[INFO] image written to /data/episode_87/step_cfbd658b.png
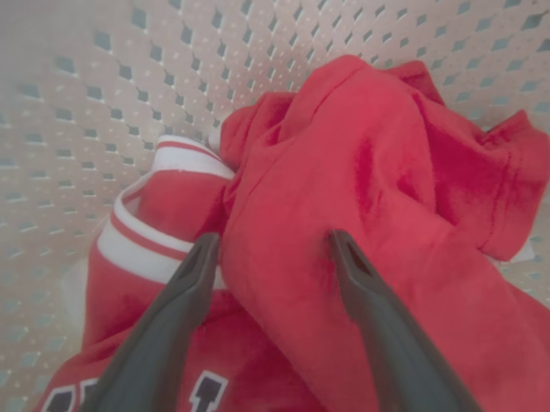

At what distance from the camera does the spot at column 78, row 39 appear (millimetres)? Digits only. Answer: 95
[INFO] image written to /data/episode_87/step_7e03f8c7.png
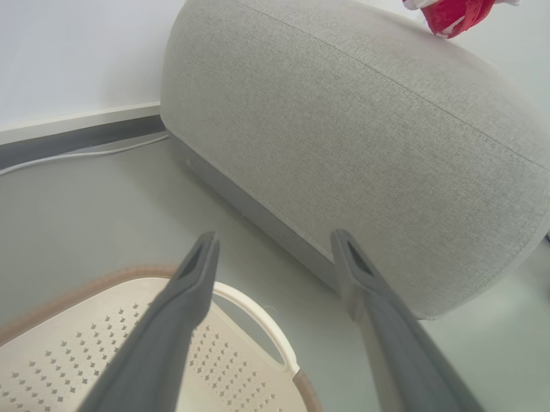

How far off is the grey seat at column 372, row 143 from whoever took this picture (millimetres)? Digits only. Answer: 298
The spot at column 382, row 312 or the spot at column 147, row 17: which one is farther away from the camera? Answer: spot at column 147, row 17
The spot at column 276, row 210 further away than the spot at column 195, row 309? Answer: yes
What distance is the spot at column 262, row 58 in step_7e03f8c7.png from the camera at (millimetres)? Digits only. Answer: 345
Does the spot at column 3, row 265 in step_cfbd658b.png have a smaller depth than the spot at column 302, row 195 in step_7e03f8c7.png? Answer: yes
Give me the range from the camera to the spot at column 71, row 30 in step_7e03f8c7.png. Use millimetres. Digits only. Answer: 441
